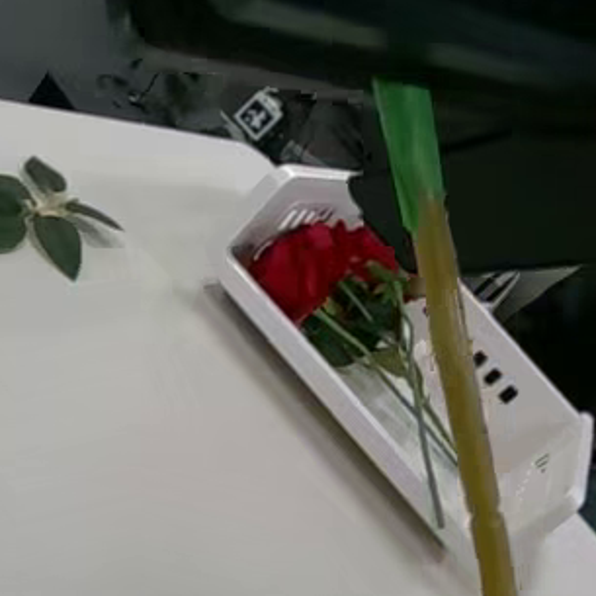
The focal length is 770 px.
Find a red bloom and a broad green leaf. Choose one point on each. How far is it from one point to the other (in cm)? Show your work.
Red bloom: at (299, 272), depth ~ 64.9 cm
Broad green leaf: at (61, 243), depth ~ 53.6 cm
Gap in the image plane ~ 15.9 cm
Depth gap = 64.9 - 53.6 = 11.3 cm
Total distance = sqrt(gap in the image plane**2 + depth gap**2) = sqrt(15.9**2 + 11.3**2) = 19.5 cm
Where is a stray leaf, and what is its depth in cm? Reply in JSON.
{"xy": [40, 172], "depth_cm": 57.6}
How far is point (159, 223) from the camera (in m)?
0.67
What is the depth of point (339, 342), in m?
0.69
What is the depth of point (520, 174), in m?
0.11
